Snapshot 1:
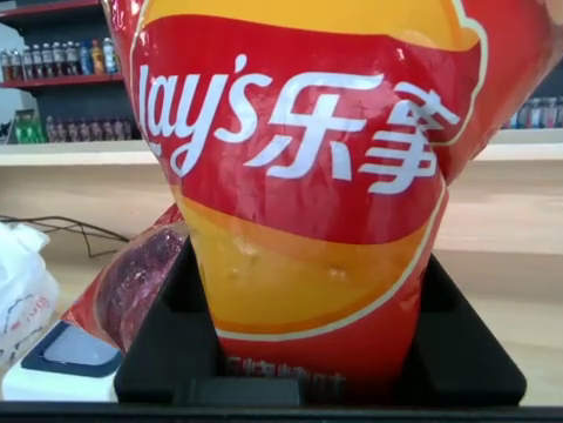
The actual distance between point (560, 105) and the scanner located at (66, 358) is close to 211 cm.
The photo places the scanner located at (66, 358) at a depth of 30 cm.
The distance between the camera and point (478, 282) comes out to 52 cm.
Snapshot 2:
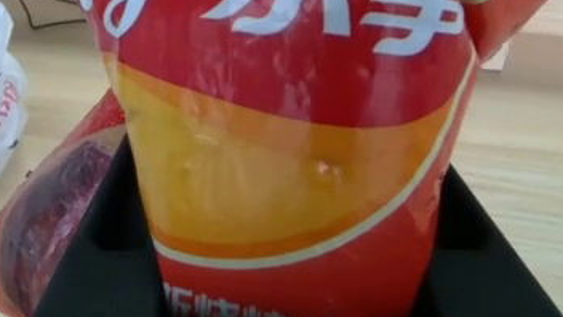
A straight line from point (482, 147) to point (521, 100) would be 9 cm long.
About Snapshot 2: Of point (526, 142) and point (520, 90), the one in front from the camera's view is point (526, 142).
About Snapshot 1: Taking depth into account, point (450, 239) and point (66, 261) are 62 cm apart.
